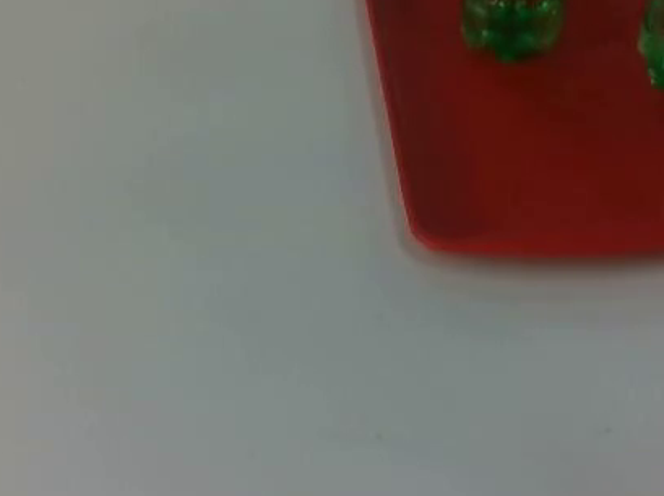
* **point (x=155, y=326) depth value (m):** 0.506
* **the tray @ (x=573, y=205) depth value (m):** 0.544
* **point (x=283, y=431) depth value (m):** 0.460
